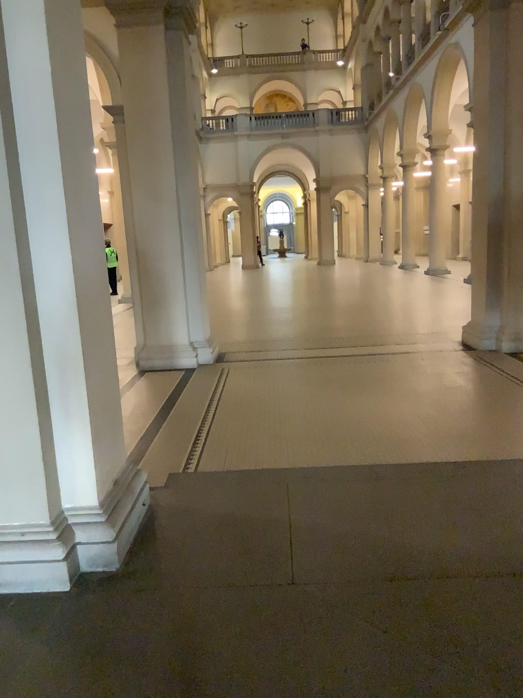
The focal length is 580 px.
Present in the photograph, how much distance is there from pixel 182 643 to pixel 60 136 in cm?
214

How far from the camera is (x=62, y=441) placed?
2719mm

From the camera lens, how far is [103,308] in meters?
2.95

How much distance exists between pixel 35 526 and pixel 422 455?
2.52 metres

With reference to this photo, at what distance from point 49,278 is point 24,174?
0.44 m

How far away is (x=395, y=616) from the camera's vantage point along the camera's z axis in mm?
2293

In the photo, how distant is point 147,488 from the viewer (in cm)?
356

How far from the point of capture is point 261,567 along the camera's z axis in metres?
2.69

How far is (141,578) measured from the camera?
266 cm

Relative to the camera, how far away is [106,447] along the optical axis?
116 inches

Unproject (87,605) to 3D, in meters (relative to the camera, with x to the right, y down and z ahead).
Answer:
(-0.74, 1.13, 2.48)

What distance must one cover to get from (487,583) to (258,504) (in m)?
1.31

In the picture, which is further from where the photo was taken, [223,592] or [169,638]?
[223,592]

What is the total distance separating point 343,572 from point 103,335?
1627 mm

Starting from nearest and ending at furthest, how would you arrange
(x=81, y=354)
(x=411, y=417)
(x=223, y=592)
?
(x=223, y=592)
(x=81, y=354)
(x=411, y=417)

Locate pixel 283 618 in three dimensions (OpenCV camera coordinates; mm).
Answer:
(92, 1108, 2312)

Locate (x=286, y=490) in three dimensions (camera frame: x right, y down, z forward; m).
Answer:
(0.16, 0.90, 3.50)

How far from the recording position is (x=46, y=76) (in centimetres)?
242

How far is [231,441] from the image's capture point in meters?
4.41

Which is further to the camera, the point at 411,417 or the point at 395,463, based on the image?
the point at 411,417

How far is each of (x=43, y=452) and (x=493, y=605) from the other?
6.63 ft

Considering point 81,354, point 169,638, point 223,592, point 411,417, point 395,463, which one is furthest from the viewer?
point 411,417
